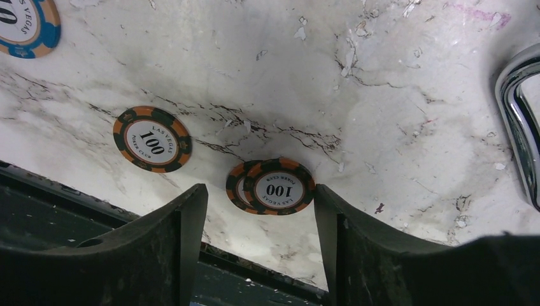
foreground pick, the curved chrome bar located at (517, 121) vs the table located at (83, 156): the curved chrome bar
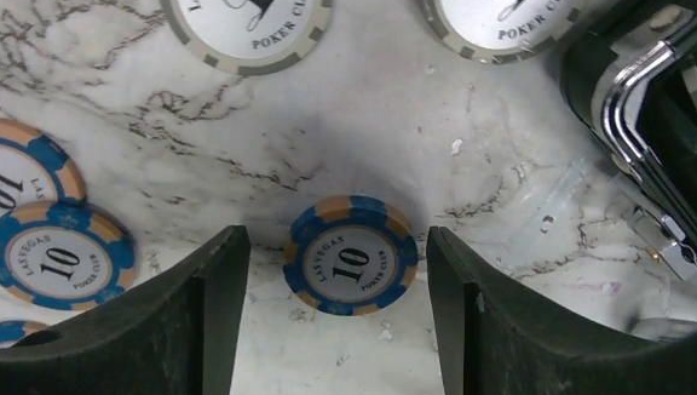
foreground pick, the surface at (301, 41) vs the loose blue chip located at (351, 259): the surface at (301, 41)
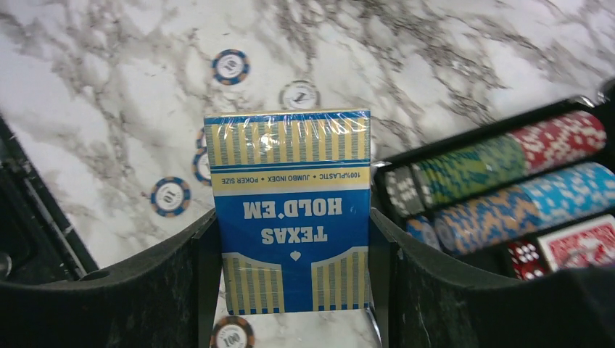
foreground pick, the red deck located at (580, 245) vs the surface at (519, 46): the red deck located at (580, 245)
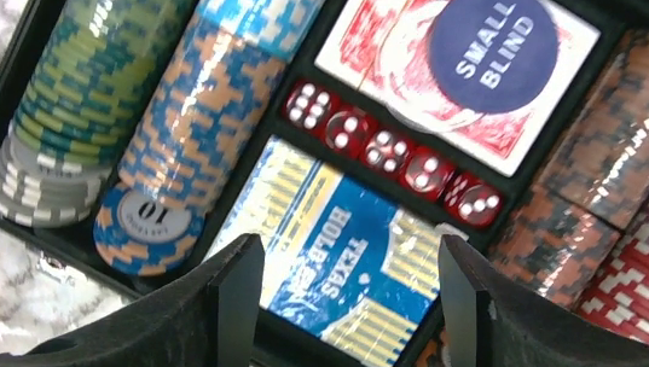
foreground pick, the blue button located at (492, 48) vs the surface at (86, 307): the blue button located at (492, 48)
